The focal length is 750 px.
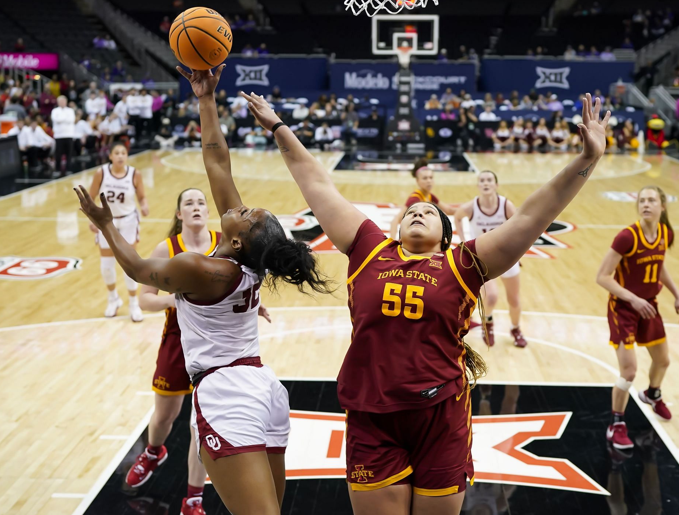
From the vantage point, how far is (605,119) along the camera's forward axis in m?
2.62

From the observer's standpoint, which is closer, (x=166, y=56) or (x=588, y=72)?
(x=588, y=72)

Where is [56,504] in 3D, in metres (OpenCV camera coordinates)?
(-1.66, 1.45, 4.42)

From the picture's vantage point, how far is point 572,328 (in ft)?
24.9

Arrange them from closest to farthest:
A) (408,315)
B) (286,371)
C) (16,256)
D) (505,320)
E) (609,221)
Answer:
(408,315), (286,371), (505,320), (16,256), (609,221)

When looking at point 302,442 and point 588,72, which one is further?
point 588,72

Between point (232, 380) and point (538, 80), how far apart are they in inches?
1075

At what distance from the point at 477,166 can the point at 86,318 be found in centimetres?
1374

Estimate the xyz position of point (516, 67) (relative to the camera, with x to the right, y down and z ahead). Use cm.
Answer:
(668, -718, 2846)

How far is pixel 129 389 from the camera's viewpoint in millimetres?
6068

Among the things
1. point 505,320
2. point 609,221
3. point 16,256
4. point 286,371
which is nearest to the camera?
point 286,371

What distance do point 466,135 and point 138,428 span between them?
64.8ft

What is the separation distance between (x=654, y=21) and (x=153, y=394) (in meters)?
34.1

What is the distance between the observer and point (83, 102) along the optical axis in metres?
24.4

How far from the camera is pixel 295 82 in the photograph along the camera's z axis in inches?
1140

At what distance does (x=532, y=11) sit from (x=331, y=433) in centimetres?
3495

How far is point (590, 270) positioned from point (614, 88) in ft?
64.4

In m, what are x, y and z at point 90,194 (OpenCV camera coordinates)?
(-2.75, -0.70, 8.31)

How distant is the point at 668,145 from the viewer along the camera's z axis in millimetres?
24214

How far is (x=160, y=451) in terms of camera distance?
15.4ft

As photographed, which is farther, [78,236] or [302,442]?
[78,236]

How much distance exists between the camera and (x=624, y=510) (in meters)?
4.39

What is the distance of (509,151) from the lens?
23493 millimetres
